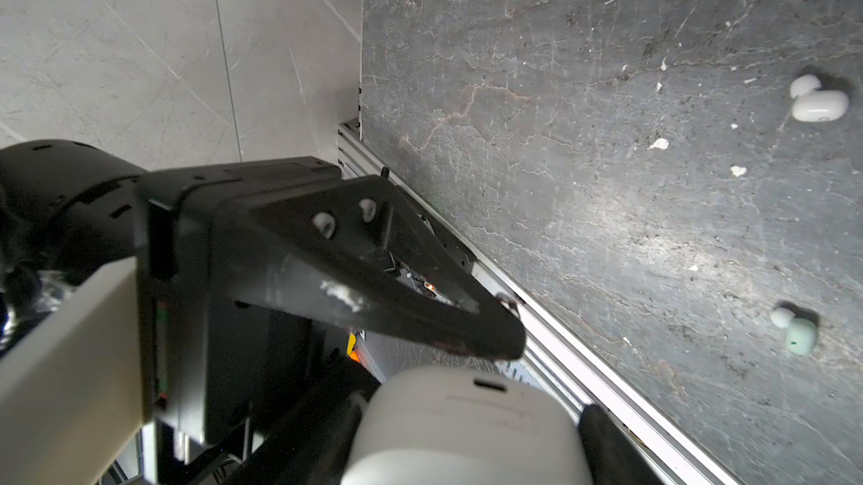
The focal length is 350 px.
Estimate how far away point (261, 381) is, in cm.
11.5
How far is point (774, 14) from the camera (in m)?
0.20
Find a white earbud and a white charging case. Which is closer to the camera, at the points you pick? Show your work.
White earbud: pixel (820, 105), depth ≈ 18.3 cm
White charging case: pixel (466, 449), depth ≈ 7.2 cm
Depths: 7.2 < 18.3
Closer: white charging case
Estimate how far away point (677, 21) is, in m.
0.23
